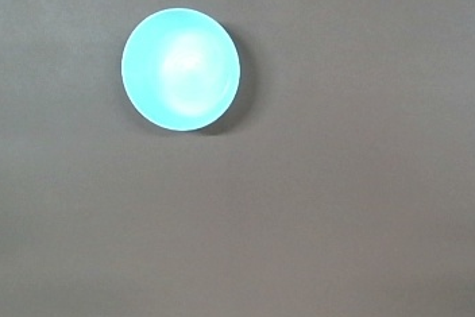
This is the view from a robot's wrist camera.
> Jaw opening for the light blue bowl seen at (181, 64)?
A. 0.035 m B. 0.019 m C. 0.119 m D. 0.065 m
C.
